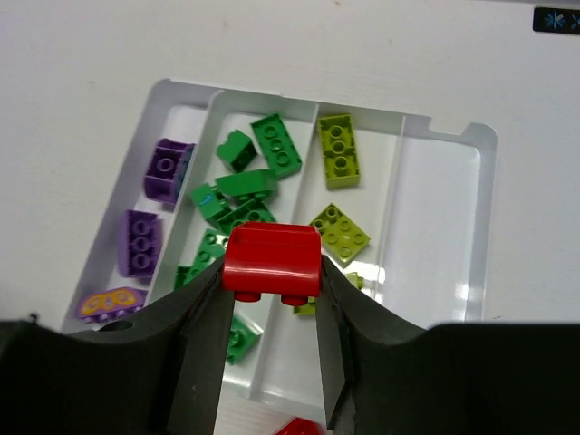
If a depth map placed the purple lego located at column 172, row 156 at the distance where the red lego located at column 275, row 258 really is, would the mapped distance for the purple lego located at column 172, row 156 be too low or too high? too low
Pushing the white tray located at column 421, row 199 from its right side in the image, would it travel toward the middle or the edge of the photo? the middle
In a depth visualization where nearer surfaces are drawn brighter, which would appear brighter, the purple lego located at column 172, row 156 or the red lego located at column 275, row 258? the red lego
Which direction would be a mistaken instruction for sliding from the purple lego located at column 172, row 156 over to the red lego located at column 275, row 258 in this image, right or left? left
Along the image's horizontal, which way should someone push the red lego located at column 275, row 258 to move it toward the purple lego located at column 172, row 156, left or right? left
